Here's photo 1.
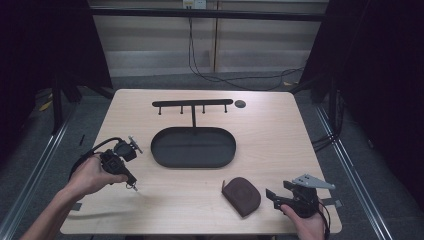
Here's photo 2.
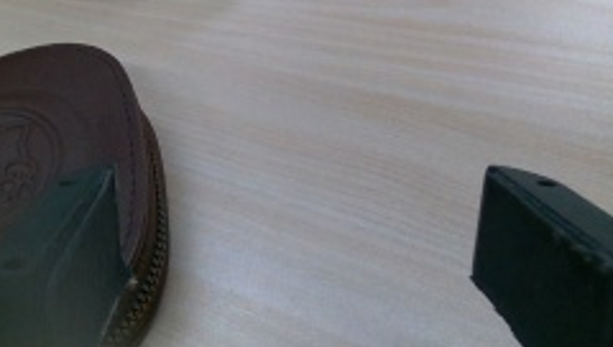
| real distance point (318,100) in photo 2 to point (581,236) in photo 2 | 0.120 m |
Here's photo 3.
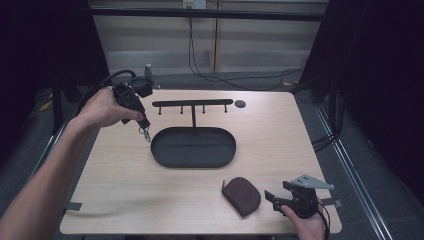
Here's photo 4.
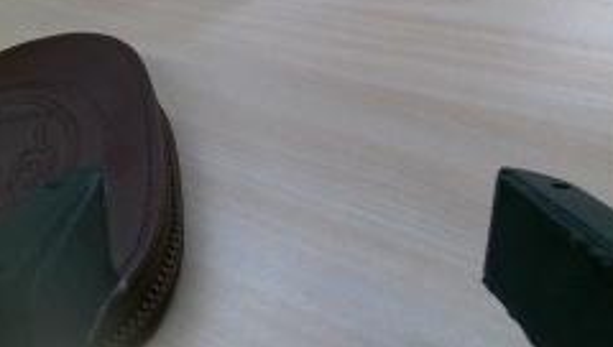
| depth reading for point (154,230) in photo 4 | 0.136 m |
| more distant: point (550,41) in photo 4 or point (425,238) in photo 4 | Point (550,41) in photo 4 |
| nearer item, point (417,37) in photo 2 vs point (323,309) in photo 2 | Point (323,309) in photo 2 |
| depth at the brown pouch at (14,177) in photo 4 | 0.146 m |
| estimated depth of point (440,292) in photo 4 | 0.152 m |
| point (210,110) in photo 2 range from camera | 0.190 m |
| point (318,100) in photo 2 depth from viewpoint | 0.190 m |
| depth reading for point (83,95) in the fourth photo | 0.161 m |
